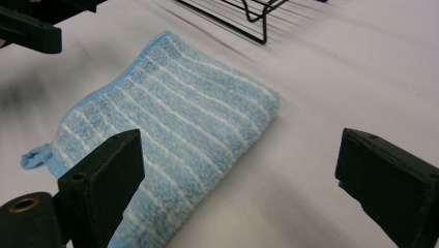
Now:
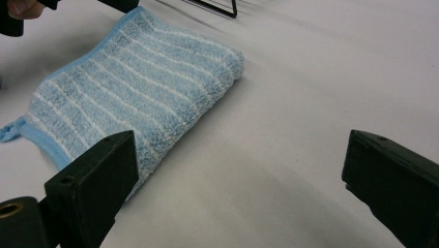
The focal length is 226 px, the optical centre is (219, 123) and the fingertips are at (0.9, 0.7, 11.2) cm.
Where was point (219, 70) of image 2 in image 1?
[256, 114]
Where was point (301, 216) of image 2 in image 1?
out of view
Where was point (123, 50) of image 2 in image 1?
[150, 78]
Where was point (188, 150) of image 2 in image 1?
[222, 197]
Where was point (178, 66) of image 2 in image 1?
[211, 104]
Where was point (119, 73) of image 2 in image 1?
[147, 106]
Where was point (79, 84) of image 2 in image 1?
[105, 114]
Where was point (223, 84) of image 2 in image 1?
[259, 128]
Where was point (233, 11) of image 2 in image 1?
[263, 38]
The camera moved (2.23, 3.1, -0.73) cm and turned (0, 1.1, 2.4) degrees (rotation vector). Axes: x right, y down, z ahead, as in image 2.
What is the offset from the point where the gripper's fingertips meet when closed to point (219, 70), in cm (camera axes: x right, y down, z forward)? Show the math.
Match in image 1: (256, 114)
Lens distortion: small
Corrected for the turn = (256, 114) rotated by (0, -1.1, -2.4) degrees = (251, 113)
Disparity in y = 113 − 70 = 43 px
Pixels from centre = 113 − 123 = -10 px
Depth = (focal length × move down − pixels from centre × move ahead) / disparity = (226 × 3.1 − (-10) × (-0.73)) / 43 = (700.6 − 7.3) / 43 = 693.3 / 43 = 16.1 cm
Right of the camera = (x − centre x) × depth / focal length = (219 − 219) × 16.1 / 226 = 0.0 cm
Down from the camera = (y − centre y) × depth / focal length = (70 − 123) × 16.1 / 226 = -3.8 cm
Offset = (right, down, depth) − fingertips = (0.0, -3.8, 16.1) − (0.9, 0.7, 11.2) = (-0.9, -4.5, 4.9) cm
Between the fingers? no
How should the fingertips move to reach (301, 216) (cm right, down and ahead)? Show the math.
Match in image 1: out of view, so can't triangulate
Depth by eye ≈ 12.2 cm
Right of the camera = (x − centre x) × depth / focal length = (301 − 219) × 12.2 / 226 = 4.4 cm
Down from the camera = (y − centre y) × depth / focal length = (216 − 123) × 12.2 / 226 = 5.0 cm
Offset = (right, down, depth) − fingertips = (4.4, 5.0, 12.2) − (0.9, 0.7, 11.2) = (3.5, 4.3, 1.0) cm
Between the fingers? no
